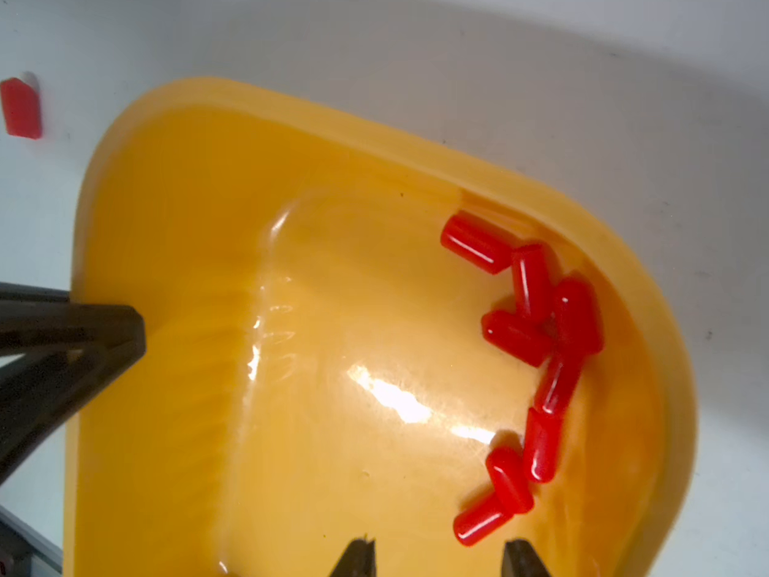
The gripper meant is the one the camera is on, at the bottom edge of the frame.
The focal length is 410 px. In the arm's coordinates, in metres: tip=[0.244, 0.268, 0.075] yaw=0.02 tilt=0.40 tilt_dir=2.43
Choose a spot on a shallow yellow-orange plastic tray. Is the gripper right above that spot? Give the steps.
Shallow yellow-orange plastic tray: pixel (303, 418)
Spot straight below the gripper: (480, 435)
Offset right in the picture ≈ -0.078 m
Offset up in the picture ≈ -0.003 m
Picture right, in the arm's axes = (cos(yaw), sin(yaw)) = (cos(0.02), sin(0.02)) = (1.000, 0.020)
Picture up, in the arm's axes = (-sin(yaw), cos(yaw)) = (-0.020, 1.000)
Move = offset right · picture right + offset up · picture up = -0.078 · (1.000, 0.020) + (-0.003) · (-0.020, 1.000) = (-0.078, -0.005) m
Target = tip + move = (0.244, 0.268) + (-0.078, -0.005) = (0.166, 0.263) m
Length of the move = √((-0.078)² + (-0.005)²) = 0.078 m
Lined up (within 0.02 m)? 0.078 ≥ 0.02, so no
